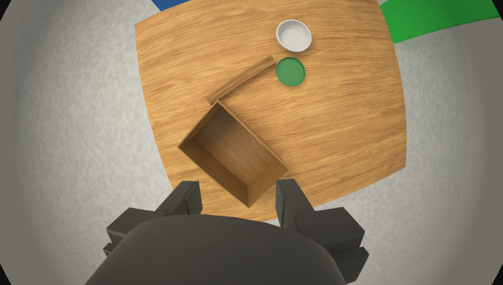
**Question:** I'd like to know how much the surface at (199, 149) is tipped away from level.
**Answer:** about 90 deg

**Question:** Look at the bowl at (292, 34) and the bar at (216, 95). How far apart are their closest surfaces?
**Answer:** about 3.6 centimeters

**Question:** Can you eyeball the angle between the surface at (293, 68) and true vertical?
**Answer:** about 90 deg

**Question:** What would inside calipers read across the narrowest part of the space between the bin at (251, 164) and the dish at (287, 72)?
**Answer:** about 13.5 centimeters

